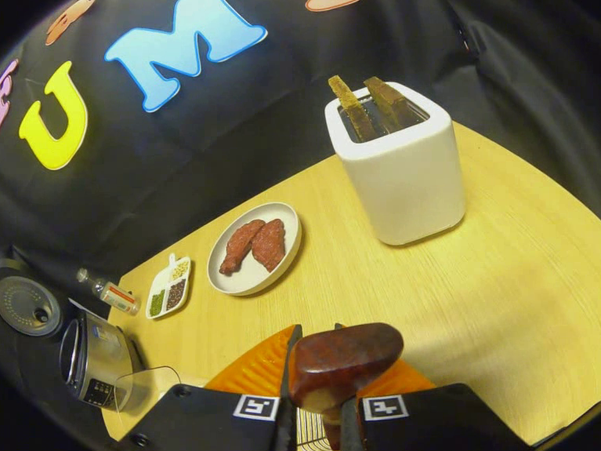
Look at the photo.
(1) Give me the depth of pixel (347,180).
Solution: 43.3 cm.
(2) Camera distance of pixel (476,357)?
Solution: Pixel (476,357) sits about 14.8 cm away.
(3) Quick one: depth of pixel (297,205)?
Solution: 45.8 cm from the camera.
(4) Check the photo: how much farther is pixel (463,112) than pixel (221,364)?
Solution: 21.0 cm farther.
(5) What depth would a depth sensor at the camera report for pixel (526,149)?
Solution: The camera is 44.2 cm from pixel (526,149).
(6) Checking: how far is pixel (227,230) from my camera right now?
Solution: Roughly 48.1 cm from the viewpoint.
